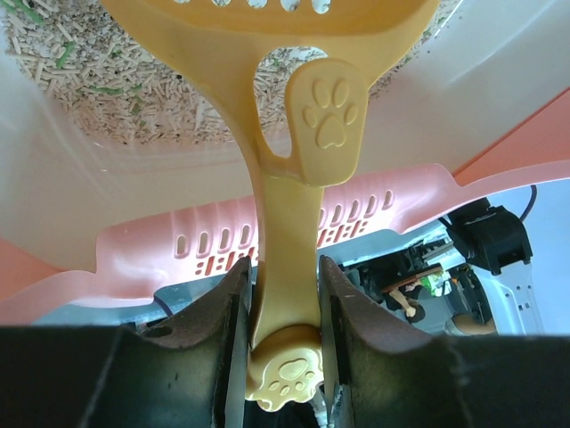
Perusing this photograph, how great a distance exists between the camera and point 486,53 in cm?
21.5

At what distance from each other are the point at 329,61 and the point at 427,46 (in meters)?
0.186

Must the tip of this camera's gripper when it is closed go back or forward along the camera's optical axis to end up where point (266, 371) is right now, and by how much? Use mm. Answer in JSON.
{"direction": "back", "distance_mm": 24}

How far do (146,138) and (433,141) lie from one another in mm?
198

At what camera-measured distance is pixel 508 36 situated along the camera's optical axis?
20.6 cm

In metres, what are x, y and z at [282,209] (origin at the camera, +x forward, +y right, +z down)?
(0.109, -0.002, -0.002)

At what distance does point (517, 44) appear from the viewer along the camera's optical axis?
20.5cm

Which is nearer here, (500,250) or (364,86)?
(364,86)

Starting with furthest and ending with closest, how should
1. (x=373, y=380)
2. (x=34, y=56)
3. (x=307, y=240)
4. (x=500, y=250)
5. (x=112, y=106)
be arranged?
(x=500, y=250) > (x=112, y=106) > (x=34, y=56) > (x=307, y=240) > (x=373, y=380)

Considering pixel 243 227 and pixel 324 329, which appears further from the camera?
pixel 243 227

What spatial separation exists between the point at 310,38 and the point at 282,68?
12.3 centimetres

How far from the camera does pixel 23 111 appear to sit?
0.165 metres

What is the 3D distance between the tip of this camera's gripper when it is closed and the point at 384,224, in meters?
0.117

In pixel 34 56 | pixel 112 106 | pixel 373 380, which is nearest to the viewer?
pixel 373 380

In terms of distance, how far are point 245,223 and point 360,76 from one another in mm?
120

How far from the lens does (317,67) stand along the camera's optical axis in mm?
83

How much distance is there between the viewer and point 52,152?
7.48 inches

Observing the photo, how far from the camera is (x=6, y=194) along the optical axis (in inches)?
6.85

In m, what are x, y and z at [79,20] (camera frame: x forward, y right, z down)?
(0.144, -0.088, -0.081)

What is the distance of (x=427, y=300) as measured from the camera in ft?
13.072

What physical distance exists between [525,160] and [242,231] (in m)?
0.163

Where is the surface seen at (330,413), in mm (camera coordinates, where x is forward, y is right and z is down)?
(87, 10, 50)

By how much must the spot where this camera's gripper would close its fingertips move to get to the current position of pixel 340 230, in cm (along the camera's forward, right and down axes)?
(8.0, 3.5, -0.9)

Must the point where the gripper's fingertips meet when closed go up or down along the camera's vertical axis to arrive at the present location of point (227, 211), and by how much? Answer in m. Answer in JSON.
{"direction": "up", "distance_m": 0.021}

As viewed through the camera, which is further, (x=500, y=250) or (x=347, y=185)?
(x=500, y=250)

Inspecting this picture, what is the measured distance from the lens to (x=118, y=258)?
0.513 feet

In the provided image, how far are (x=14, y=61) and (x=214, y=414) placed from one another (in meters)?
0.167
